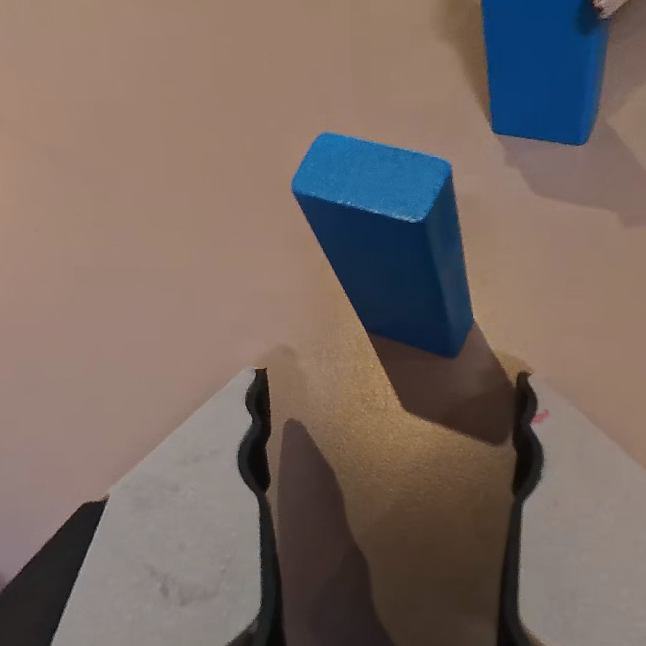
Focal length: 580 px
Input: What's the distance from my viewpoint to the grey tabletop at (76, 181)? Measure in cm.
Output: It's roughly 23.8 centimetres from the lens.
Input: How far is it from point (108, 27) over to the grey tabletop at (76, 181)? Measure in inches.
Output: ~2.9 inches
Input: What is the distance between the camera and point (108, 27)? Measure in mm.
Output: Somewhere near 272 millimetres.
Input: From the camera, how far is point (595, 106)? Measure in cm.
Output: Depth: 16.7 centimetres.
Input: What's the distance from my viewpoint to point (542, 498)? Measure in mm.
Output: 85 millimetres or so.
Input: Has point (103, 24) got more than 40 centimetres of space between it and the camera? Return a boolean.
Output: false
